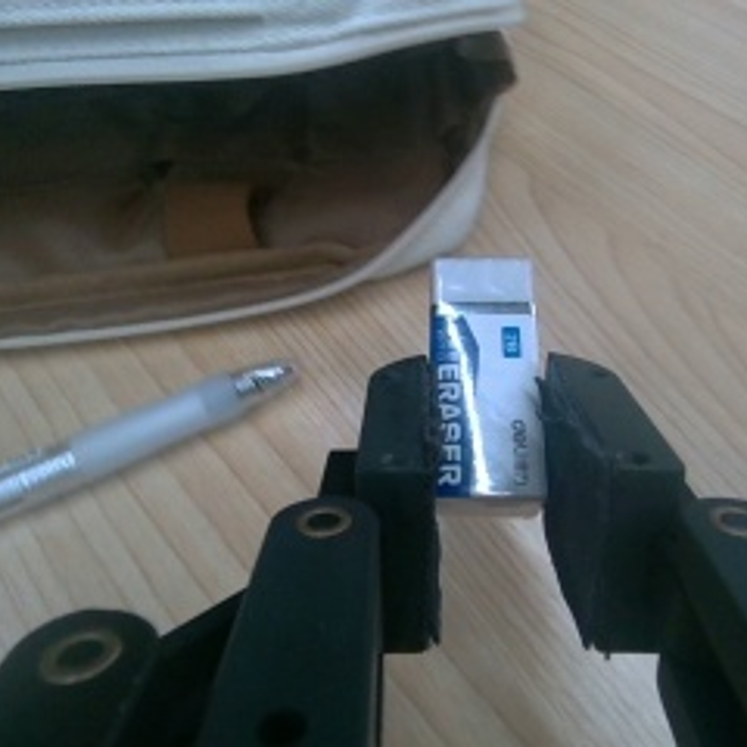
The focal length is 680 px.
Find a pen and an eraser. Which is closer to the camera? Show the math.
Pen: at (35, 468), depth ≈ 15.1 cm
Eraser: at (487, 381), depth ≈ 9.1 cm
Compare the depths: 9.1 < 15.1
Closer to the camera: eraser
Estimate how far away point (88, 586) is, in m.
0.15
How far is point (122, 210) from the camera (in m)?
0.19
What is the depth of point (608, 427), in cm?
7.8
